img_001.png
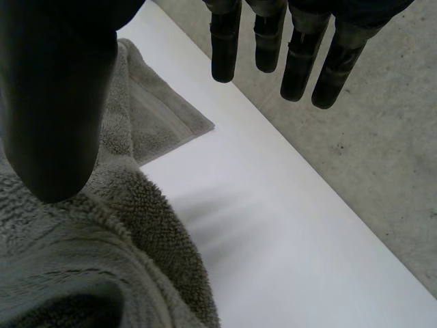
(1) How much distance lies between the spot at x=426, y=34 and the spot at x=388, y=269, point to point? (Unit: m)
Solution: Best guess: 0.418 m.
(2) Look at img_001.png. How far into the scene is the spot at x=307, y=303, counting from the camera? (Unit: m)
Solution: About 0.294 m.
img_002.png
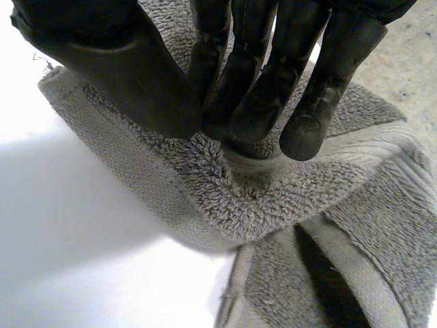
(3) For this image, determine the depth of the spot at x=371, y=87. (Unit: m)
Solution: I'd say 0.606 m.
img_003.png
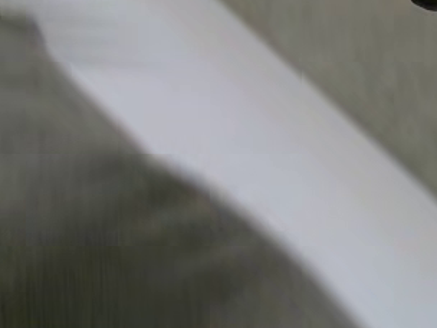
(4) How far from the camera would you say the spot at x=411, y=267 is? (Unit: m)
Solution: Depth: 0.474 m.
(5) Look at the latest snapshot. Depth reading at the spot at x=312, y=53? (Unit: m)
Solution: 0.690 m.
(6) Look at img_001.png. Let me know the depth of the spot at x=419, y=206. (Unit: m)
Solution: It's roughly 0.499 m from the lens.
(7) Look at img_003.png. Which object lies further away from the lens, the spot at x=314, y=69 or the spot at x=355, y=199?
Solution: The spot at x=314, y=69 lies farther out.
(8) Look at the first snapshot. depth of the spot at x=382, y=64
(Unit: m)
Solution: Around 0.514 m.
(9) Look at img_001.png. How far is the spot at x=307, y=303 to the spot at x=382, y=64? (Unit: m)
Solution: About 0.464 m apart.
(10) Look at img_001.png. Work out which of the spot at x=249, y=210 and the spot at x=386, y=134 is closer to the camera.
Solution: The spot at x=249, y=210 is nearer the lens.
